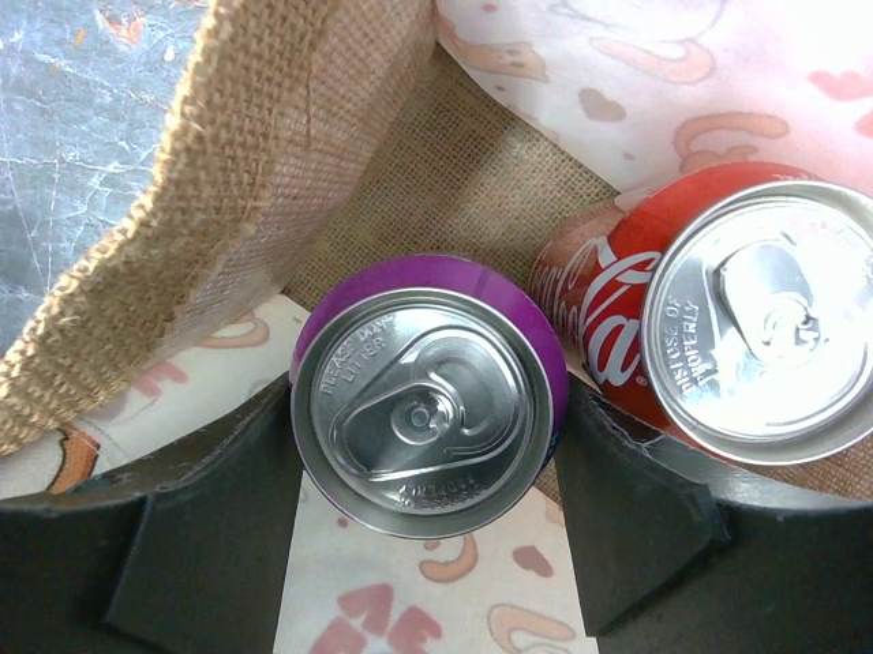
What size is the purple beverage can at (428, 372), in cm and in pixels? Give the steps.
Physical span ≈ 5.9 cm
Edge pixels: (428, 255), (428, 537)
Span in pixels = 537 − 255 = 282 px
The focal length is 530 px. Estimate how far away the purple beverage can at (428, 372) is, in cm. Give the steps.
Distance = focal length × physical span ÷ span in pixels = 530 × 5.9 ÷ 282 = 11.1 cm
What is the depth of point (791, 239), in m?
0.095
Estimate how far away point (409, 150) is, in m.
0.210
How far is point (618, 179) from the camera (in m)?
0.193
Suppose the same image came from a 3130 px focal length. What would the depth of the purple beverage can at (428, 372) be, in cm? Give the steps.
Distance = focal length × physical span ÷ span in pixels = 3130 × 5.9 ÷ 282 = 65.5 cm
